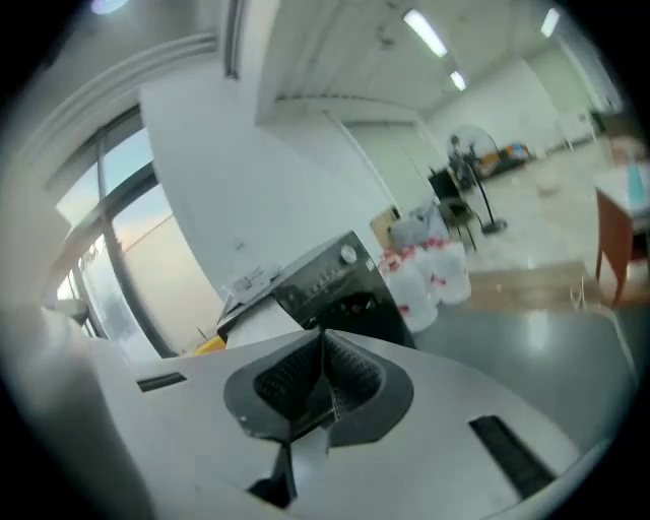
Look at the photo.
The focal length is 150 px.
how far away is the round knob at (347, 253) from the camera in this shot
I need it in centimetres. 54.1 cm
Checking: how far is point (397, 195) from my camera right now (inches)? 94.8 in
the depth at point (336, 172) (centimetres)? 170.2 cm
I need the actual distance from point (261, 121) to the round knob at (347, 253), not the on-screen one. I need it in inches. 74.5 in
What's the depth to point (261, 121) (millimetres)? 1335 mm
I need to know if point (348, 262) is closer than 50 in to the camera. Yes
